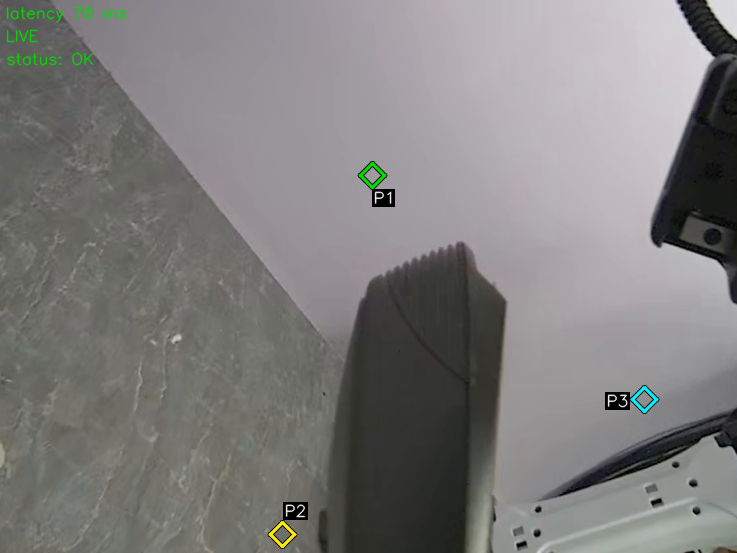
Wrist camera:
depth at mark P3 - 32.0 inches
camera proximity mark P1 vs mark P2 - mark P2
